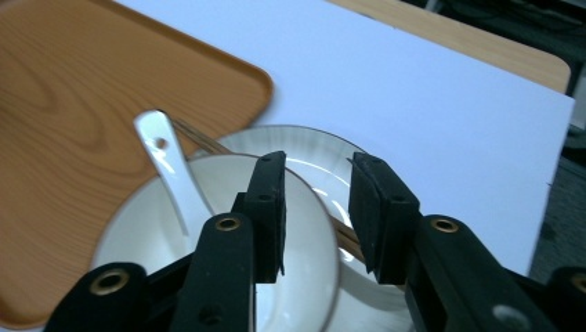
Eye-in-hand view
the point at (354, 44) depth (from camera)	33.5 centimetres.
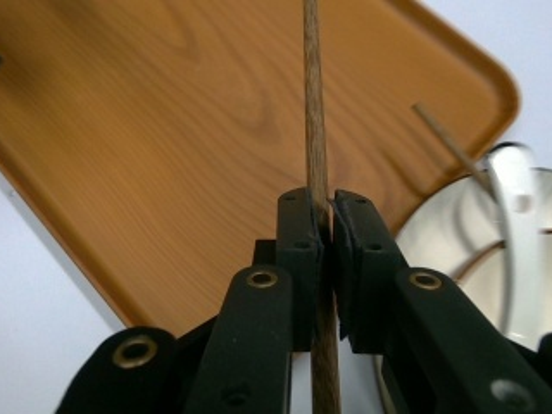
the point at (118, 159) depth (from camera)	20.6 centimetres.
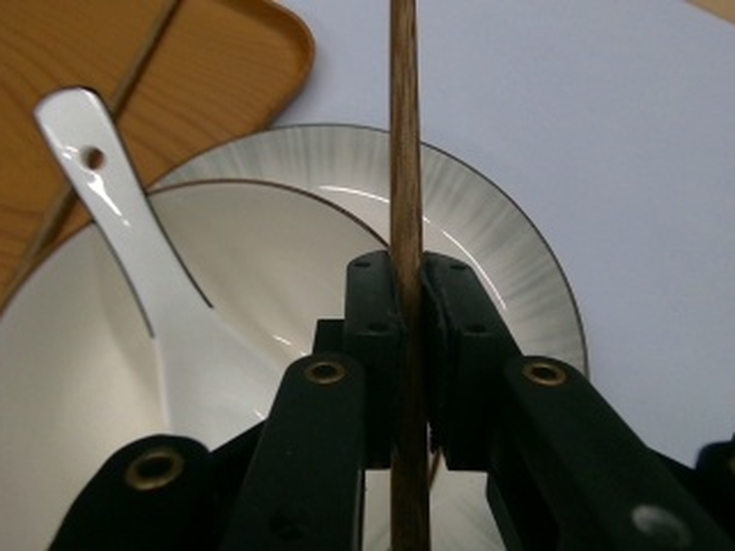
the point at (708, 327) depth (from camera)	21.5 centimetres.
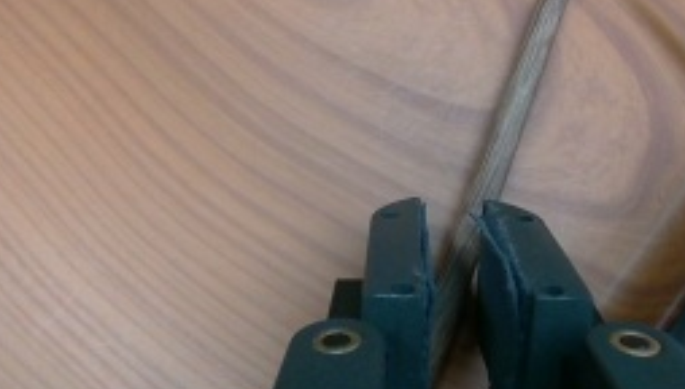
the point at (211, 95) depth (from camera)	12.3 centimetres.
